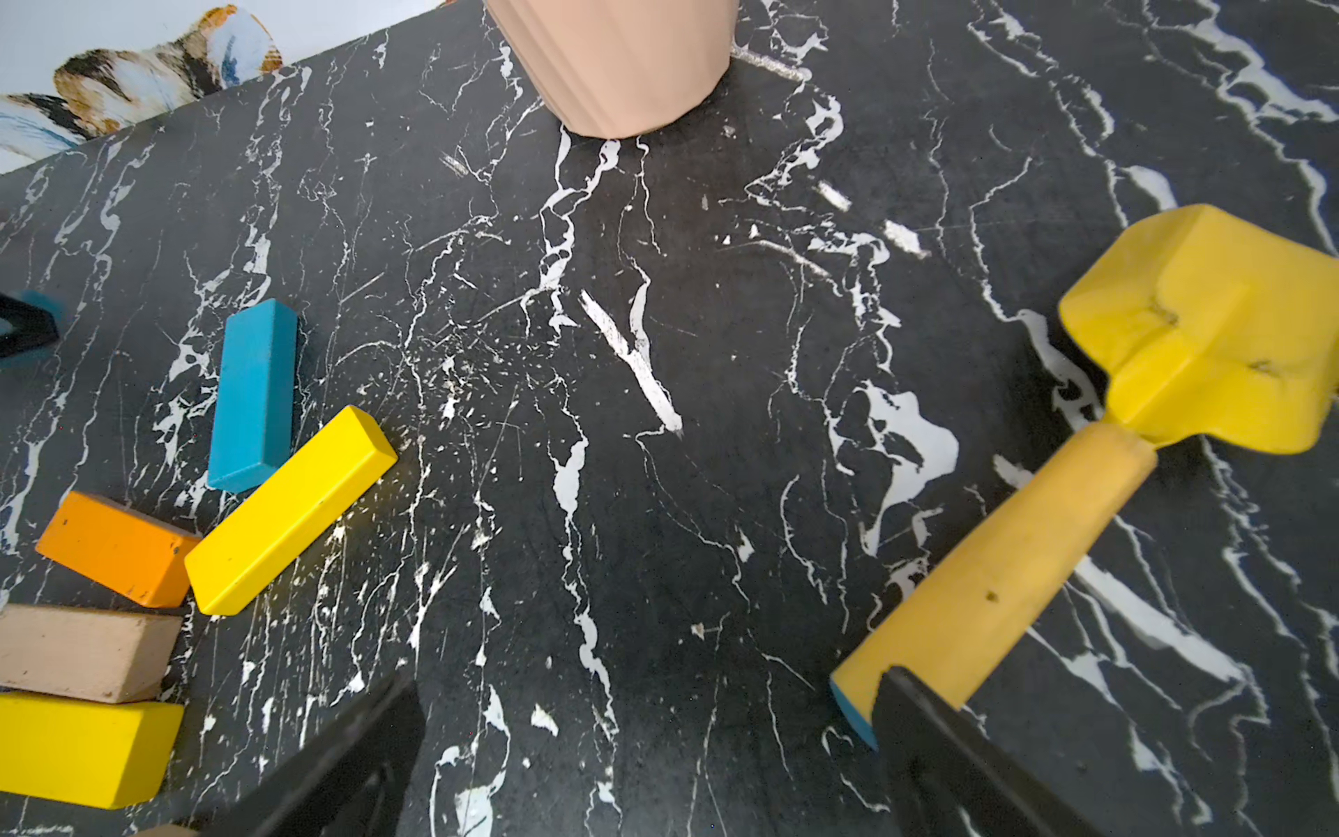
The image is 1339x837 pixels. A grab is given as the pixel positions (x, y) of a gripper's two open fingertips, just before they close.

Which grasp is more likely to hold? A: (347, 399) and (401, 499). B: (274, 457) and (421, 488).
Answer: A

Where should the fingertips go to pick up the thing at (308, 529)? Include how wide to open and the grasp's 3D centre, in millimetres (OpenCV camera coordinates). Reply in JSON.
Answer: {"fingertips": [[313, 422], [368, 544]], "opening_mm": 70, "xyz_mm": [-138, 23, 207]}

